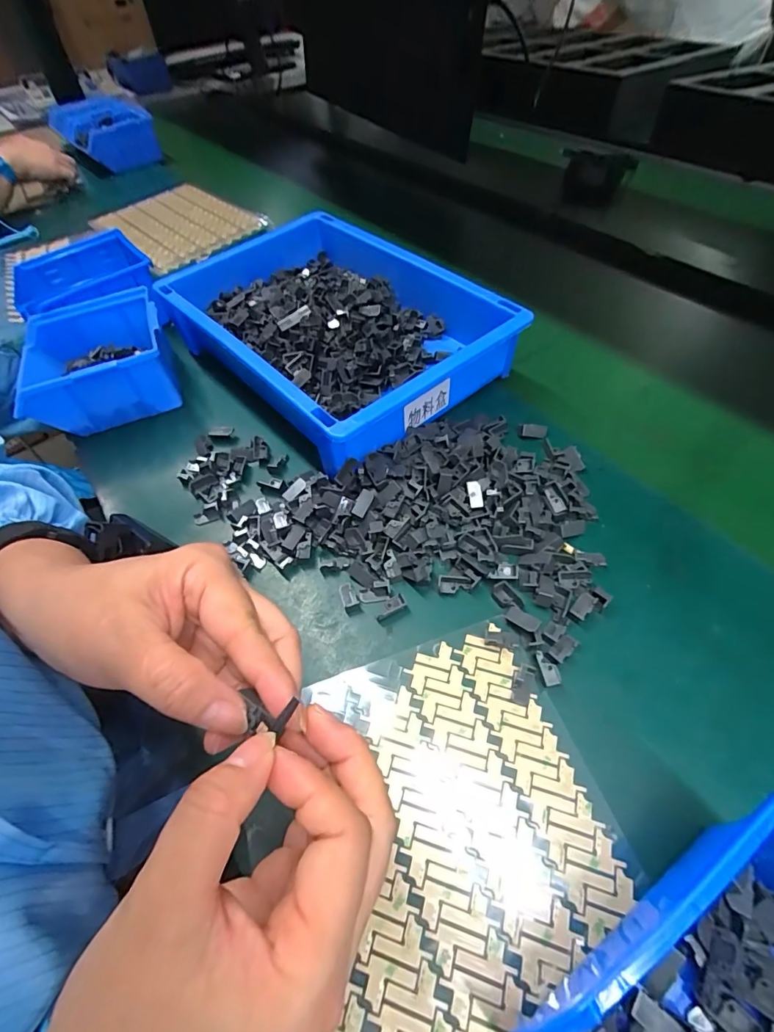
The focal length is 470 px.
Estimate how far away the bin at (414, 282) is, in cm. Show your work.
Edges: (154, 287), (531, 320)
Physical size ~ 36.4 cm
Apparent size = sqrt((531 - 154)**2 + (320 - 287)**2) = 378 px
Distance = focal length * physical size / apparent size = 470 * 36.4 / 378 = 45.3 cm
